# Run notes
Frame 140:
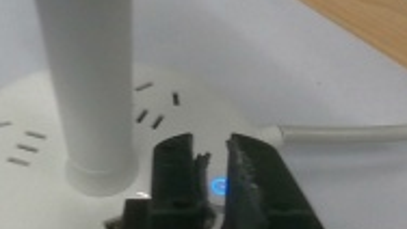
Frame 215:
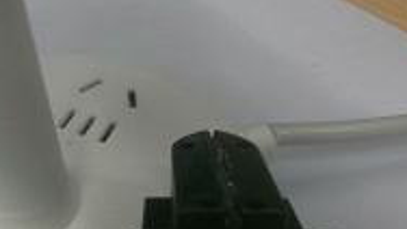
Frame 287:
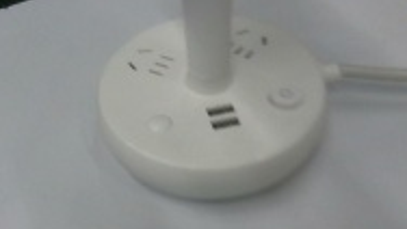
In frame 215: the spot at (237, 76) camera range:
19 cm
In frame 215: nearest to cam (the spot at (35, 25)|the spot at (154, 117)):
the spot at (154, 117)
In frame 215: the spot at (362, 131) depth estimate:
15 cm
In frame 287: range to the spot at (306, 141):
22 cm
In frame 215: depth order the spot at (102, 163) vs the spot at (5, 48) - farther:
the spot at (102, 163)
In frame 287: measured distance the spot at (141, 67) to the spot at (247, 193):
9 cm
